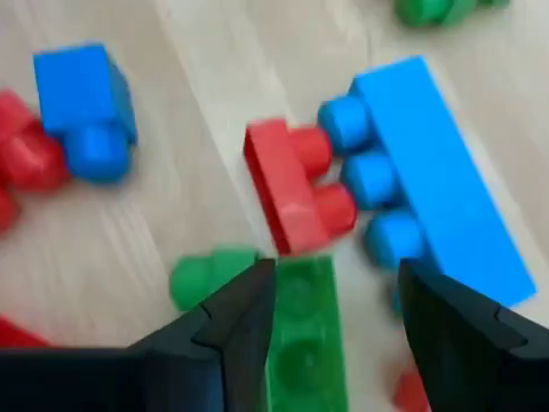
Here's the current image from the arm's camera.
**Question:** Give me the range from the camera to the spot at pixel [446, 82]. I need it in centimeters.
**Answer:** 21.4

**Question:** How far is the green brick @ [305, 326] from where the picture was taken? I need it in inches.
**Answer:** 5.9

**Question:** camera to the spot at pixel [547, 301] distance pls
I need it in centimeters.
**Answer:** 18.8

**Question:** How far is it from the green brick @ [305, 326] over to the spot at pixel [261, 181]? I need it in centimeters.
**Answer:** 7.1

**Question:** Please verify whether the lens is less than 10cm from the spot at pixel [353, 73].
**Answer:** No

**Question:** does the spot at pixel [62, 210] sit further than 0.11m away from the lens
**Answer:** Yes

